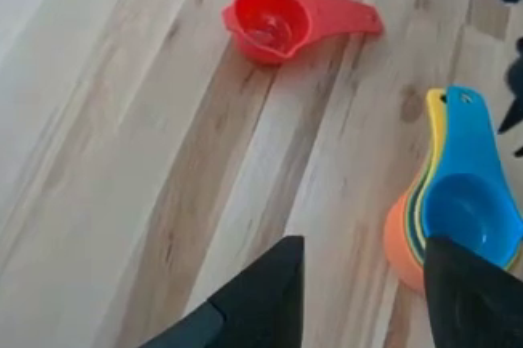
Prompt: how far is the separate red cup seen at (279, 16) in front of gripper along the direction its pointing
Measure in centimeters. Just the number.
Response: 32.6

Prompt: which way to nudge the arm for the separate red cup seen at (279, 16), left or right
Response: left

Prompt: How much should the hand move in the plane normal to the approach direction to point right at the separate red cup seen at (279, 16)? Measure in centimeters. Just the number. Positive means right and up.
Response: (-4.6, 3.0)

